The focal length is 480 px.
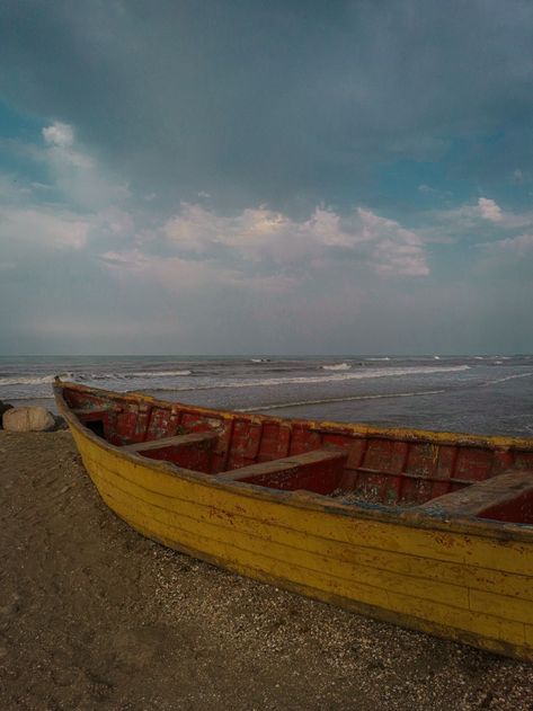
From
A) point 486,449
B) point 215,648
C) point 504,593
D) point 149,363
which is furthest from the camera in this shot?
point 149,363

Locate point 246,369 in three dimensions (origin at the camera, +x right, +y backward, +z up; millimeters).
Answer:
(-1955, -45875, -1303)

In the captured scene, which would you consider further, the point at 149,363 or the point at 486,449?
the point at 149,363

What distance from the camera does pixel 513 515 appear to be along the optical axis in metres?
3.99

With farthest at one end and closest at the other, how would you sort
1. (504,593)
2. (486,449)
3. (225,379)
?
(225,379) > (486,449) > (504,593)

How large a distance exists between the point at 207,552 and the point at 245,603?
0.59 m

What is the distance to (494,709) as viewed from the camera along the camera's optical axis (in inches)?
107

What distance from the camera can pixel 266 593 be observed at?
4008 millimetres

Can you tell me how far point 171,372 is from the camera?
130 ft

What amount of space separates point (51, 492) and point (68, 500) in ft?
1.61

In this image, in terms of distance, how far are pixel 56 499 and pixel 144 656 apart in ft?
12.2

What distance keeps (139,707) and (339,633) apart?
56.7 inches

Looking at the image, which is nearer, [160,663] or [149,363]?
[160,663]

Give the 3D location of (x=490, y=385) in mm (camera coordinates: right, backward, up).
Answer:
(12818, -27203, -1739)

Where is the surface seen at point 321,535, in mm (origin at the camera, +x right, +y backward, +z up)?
(393, -3389, -1284)

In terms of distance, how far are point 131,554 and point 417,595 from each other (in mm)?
2977

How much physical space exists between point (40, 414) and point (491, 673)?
11.1 metres

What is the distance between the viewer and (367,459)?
5.91 m

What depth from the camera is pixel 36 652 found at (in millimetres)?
3402

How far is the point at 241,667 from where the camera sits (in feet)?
10.5

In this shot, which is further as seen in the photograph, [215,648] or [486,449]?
[486,449]

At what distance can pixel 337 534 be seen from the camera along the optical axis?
10.9ft

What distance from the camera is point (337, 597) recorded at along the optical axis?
3516 millimetres
